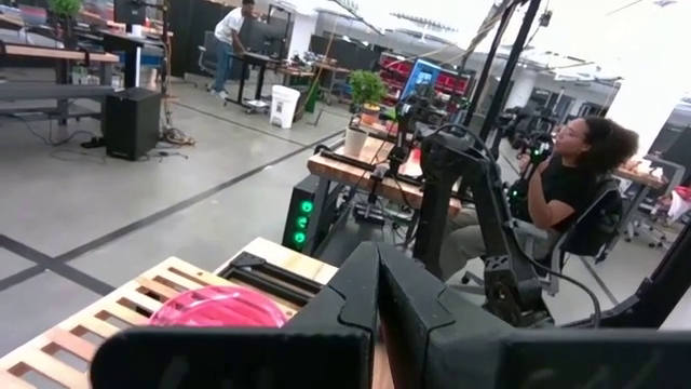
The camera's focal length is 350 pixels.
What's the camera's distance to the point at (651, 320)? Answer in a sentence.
It's about 0.56m away.

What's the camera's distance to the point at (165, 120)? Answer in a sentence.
It's about 4.05m away.

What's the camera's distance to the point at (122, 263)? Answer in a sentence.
It's about 1.96m away.

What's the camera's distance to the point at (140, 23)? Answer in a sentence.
It's about 3.64m away.

